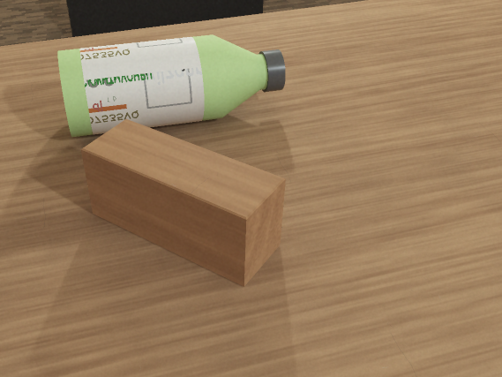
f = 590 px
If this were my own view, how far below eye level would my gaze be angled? 38°
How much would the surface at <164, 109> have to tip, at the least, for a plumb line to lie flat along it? 9°
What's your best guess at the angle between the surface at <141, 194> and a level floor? 90°
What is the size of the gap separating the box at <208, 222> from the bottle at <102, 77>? 1.7 in
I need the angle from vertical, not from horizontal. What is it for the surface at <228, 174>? 90°
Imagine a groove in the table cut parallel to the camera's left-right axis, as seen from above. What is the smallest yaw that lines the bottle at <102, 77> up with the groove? 15°
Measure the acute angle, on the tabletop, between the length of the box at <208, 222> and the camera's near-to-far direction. 60°
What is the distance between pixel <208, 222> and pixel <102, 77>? 5.9 in
